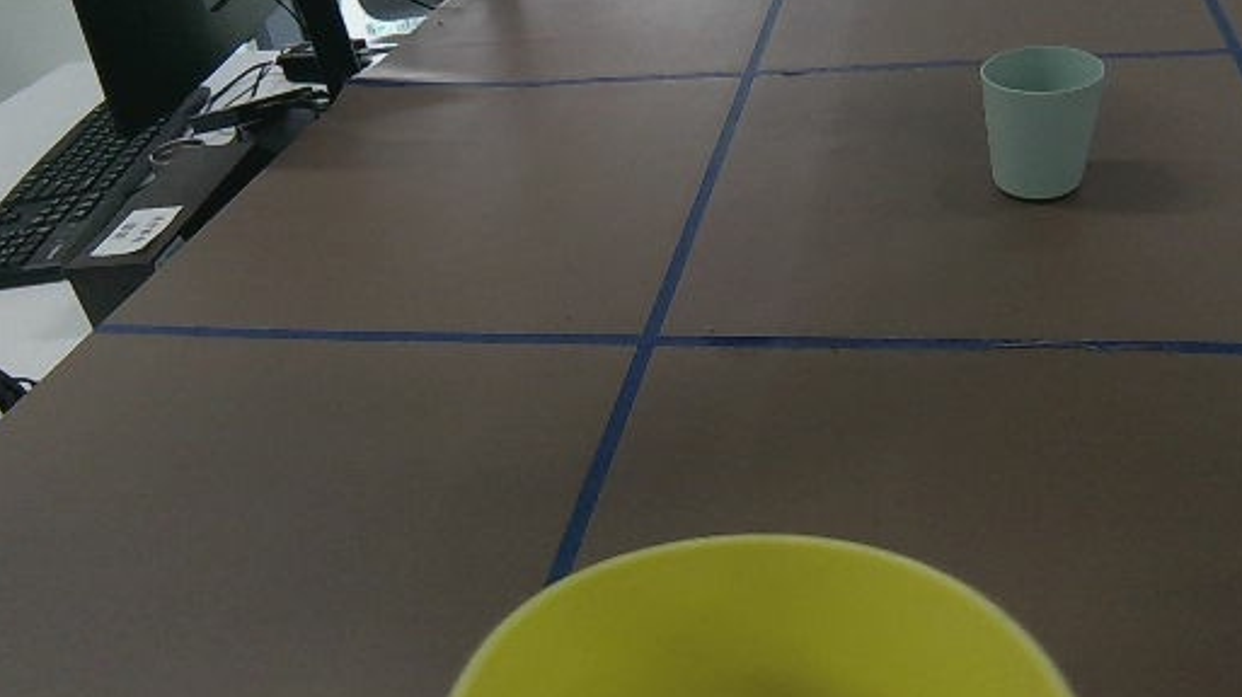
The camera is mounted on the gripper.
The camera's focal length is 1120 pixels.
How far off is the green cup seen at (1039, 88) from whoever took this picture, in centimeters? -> 76.6 centimeters.
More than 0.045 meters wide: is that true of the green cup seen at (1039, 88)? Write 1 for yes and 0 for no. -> 1
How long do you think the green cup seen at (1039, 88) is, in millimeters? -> Somewhere around 104 millimeters.
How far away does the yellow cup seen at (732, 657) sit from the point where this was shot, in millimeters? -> 168 millimeters, roughly.
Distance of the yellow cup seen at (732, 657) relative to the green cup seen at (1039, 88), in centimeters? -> About 67.2 centimeters, straight-line.
